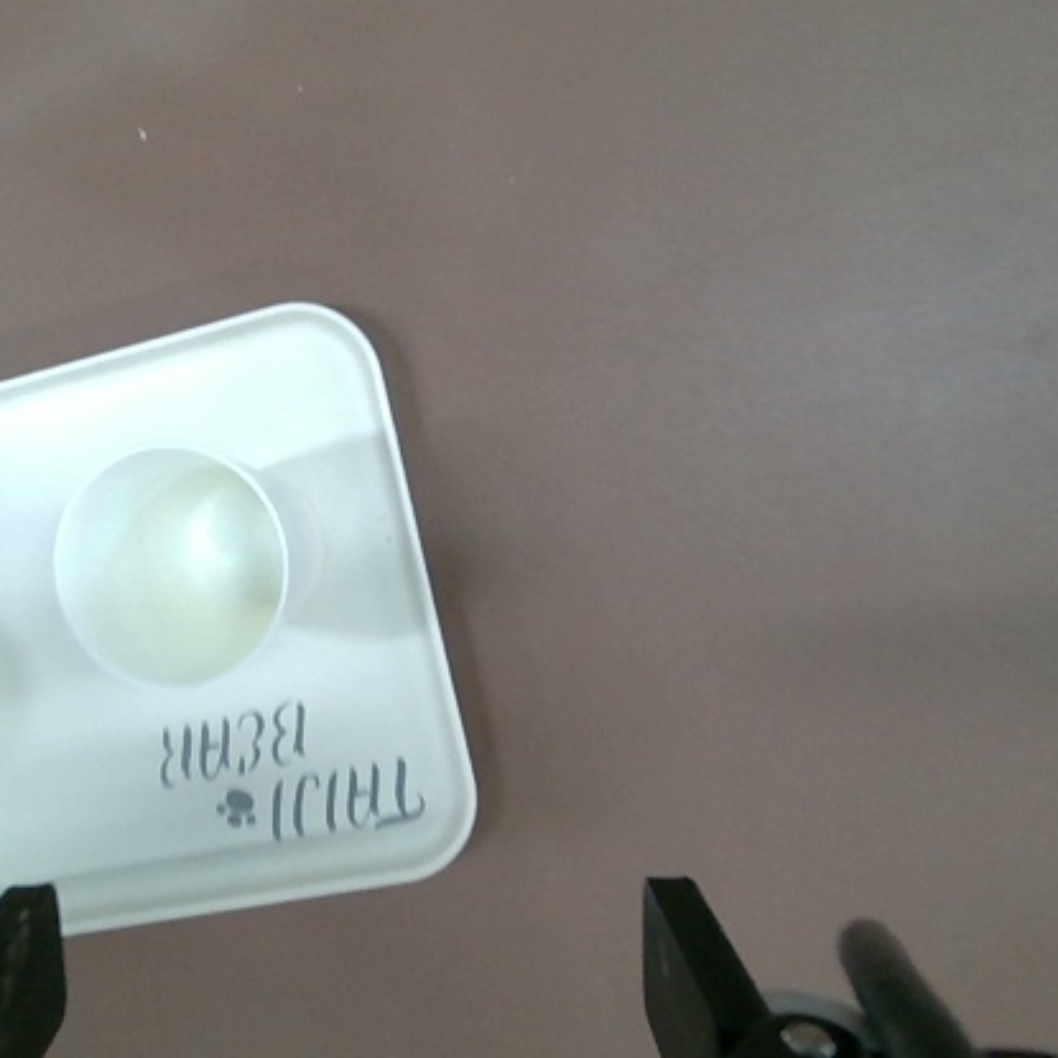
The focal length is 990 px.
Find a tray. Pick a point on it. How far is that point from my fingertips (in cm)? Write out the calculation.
Where the fingertips would meet: pixel (351, 896), depth ≈ 16.4 cm
Tray: pixel (335, 419), depth ≈ 37.7 cm
Ahead = object depth − fingertip depth = 37.7 − 16.4 = 21.3 cm
Right of the fingertips ≈ -2.0 cm
Down from the fingertips ≈ -10.5 cm
Straight-line distance = √(ahead² + right² + down²) = √(21.3² + (-2.0)² + (-10.5)²) = 23.8 cm
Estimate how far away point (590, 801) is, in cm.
37.2
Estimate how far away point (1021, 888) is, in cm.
34.9
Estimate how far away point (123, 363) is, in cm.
38.7
